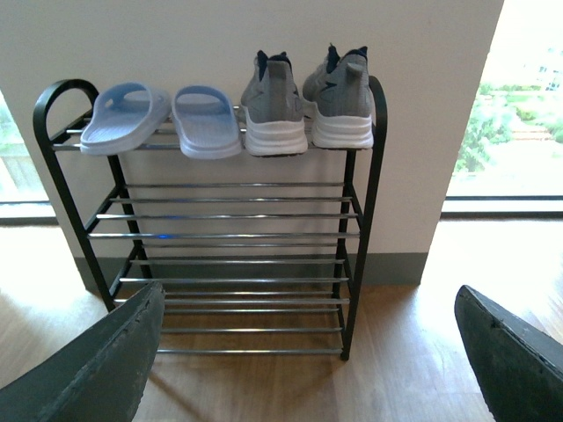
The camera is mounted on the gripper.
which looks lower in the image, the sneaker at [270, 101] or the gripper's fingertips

the gripper's fingertips

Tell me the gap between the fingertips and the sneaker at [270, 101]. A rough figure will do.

403 mm

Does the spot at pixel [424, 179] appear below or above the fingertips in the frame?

above

